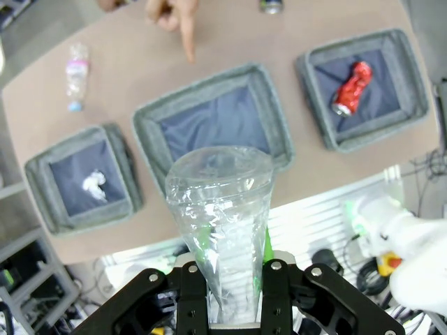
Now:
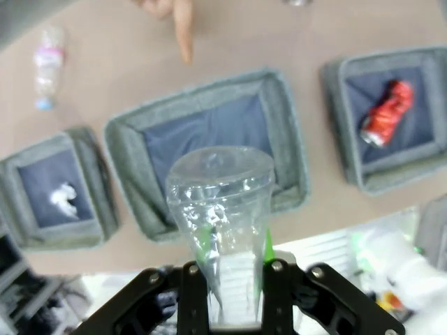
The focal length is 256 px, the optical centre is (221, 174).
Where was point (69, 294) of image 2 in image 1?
[87, 305]
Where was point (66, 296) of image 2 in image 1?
[84, 307]
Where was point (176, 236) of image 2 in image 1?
hidden
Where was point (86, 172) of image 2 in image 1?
[116, 155]
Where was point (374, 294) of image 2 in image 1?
[374, 259]
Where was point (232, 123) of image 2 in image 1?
[230, 109]
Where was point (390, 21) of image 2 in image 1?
[349, 16]
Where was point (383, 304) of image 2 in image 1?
[383, 269]
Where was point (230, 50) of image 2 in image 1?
[223, 54]
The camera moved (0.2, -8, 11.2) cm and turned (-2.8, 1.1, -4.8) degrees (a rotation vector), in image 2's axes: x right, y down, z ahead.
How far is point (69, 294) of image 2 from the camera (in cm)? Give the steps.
Same point in image 1: (87, 305)
Lens distortion: too large to triangulate
Depth ≈ 172.9 cm
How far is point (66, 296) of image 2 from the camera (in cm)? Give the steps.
Same point in image 1: (84, 307)
Lens distortion: too large to triangulate
Depth ≈ 174.0 cm
